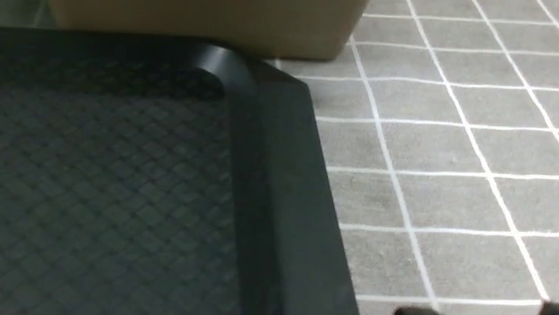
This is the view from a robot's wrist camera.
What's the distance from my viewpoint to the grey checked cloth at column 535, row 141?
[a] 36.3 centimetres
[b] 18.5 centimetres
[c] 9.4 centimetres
a
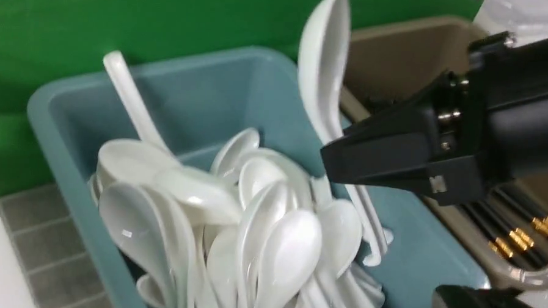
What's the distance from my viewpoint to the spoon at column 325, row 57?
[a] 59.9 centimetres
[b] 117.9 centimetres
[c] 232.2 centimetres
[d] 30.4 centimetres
d
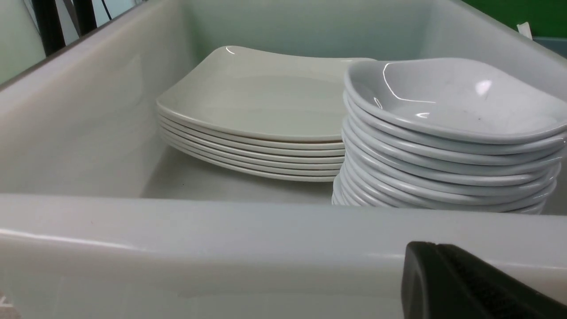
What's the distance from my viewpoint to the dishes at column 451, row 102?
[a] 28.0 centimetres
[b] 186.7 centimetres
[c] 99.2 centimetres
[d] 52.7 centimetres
a
